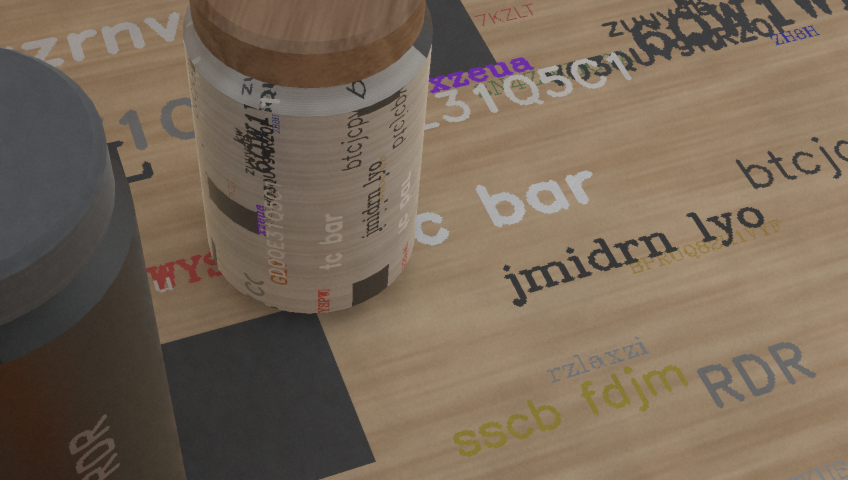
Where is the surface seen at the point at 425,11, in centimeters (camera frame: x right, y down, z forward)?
(0.0, -5.9, 32.3)

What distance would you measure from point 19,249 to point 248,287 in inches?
6.44

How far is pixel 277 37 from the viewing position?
288 millimetres

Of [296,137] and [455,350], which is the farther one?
[455,350]

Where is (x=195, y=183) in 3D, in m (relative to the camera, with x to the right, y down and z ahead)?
(-0.073, -0.018, 0.401)

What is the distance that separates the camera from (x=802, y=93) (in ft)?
1.454

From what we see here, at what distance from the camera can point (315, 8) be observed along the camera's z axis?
11.59 inches

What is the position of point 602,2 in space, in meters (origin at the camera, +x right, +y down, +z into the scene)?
(0.066, -0.088, 0.467)

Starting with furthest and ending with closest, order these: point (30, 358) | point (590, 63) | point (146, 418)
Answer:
point (590, 63)
point (146, 418)
point (30, 358)

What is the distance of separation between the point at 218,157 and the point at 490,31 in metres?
0.158

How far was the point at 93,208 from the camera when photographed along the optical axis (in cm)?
21.2

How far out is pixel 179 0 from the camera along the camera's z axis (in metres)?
0.453

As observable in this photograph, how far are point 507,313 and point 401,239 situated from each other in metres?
0.041

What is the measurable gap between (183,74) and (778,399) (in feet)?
0.730

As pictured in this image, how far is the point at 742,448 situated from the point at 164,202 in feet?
0.624

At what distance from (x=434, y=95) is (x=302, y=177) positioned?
0.124 metres

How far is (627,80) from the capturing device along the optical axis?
1.450 feet

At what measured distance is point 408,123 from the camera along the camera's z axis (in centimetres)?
32.3

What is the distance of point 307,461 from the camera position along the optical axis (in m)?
0.343

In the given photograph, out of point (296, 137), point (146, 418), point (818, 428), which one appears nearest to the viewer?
point (146, 418)

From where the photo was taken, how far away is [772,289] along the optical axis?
0.389 metres

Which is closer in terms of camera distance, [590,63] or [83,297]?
[83,297]

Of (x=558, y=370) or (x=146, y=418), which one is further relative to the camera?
(x=558, y=370)
